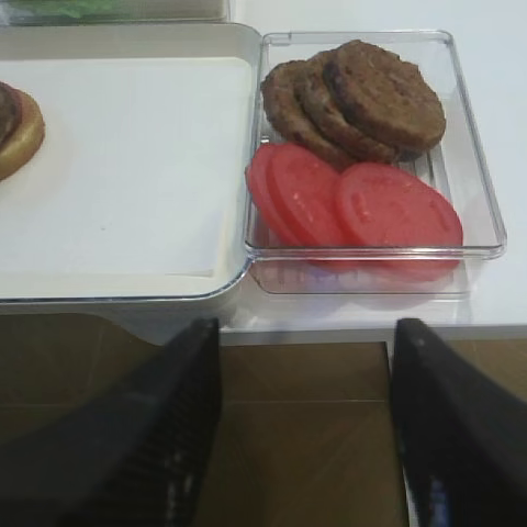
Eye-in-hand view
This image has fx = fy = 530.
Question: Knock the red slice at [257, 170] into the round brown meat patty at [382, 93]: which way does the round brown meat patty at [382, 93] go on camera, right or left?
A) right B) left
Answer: A)

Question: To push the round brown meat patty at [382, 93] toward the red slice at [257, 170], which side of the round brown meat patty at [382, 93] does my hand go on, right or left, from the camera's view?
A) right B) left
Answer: A)

